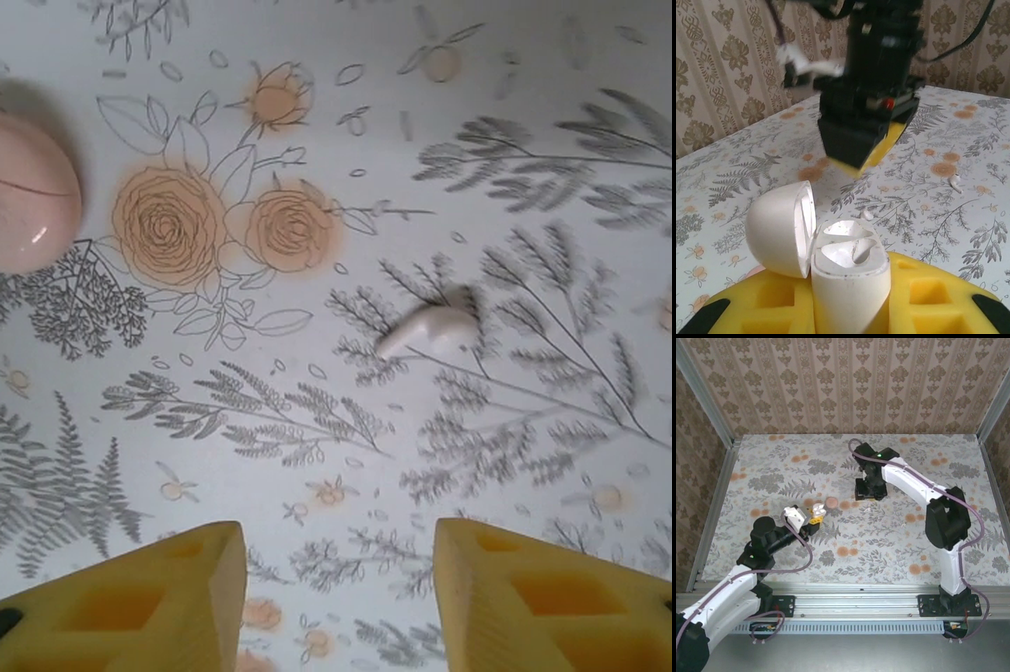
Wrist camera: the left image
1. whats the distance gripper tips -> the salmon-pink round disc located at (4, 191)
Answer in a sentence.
The salmon-pink round disc located at (4, 191) is located 0.146 m from the end effector's fingertips.
